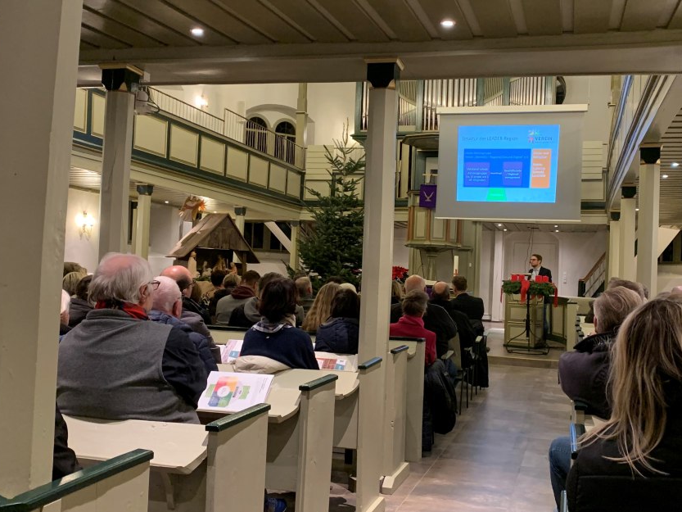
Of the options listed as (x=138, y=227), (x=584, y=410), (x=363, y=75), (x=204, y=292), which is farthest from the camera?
(x=138, y=227)

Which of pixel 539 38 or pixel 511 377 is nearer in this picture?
pixel 539 38

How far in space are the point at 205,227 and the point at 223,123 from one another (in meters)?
8.44

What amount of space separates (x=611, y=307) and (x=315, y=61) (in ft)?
9.63

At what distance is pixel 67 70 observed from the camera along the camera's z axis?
182 cm

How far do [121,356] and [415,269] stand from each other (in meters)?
14.1

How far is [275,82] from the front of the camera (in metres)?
5.88

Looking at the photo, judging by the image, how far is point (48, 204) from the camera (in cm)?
175

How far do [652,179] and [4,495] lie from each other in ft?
26.5

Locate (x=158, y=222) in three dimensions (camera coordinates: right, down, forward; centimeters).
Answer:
(-444, -82, 1711)

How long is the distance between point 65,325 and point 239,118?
15.6 meters

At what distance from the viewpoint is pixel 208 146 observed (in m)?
14.2

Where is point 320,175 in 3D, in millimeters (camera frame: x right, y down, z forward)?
(-547, -2176, 18837)

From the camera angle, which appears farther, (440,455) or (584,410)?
(440,455)

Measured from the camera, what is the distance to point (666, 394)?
1.61m

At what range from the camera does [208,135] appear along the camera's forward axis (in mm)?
14220

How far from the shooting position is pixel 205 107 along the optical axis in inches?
701

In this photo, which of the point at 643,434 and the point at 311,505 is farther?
the point at 311,505

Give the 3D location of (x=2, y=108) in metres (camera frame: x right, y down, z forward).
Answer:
(-0.84, -0.37, 1.77)

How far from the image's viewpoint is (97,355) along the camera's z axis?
2.70m

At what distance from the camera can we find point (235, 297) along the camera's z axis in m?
6.58

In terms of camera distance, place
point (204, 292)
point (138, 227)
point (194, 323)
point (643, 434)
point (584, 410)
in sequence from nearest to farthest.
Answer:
point (643, 434), point (584, 410), point (194, 323), point (204, 292), point (138, 227)

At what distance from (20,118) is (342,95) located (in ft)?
63.6
